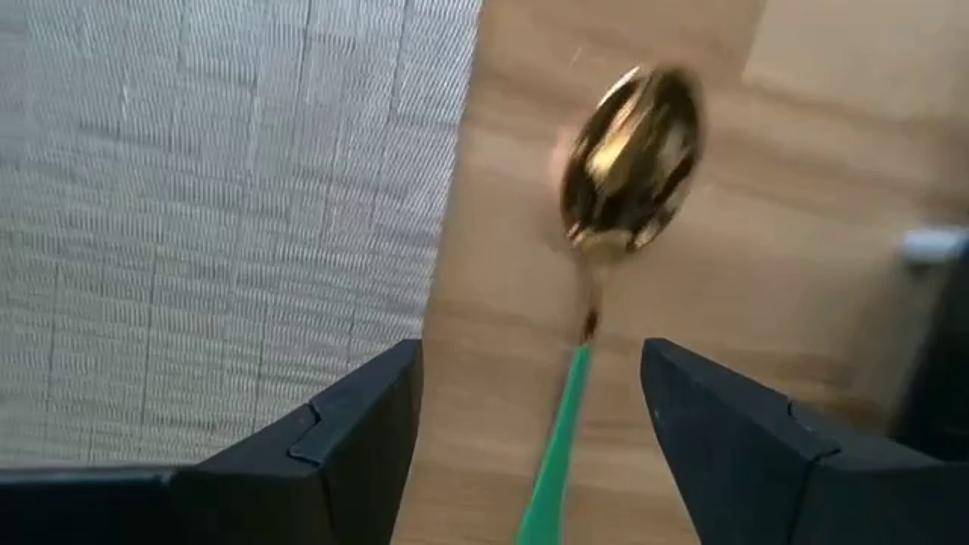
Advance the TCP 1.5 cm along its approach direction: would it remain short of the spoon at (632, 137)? Yes.
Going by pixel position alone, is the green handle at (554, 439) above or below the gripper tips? Below.
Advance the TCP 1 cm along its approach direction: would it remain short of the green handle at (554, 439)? Yes.
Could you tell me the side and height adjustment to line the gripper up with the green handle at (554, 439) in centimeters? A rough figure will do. right: 1; down: 4
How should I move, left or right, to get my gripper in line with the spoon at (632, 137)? right
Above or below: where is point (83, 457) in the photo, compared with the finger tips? Below.
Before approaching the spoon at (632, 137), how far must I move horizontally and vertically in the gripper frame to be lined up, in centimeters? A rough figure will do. right: 3; up: 4
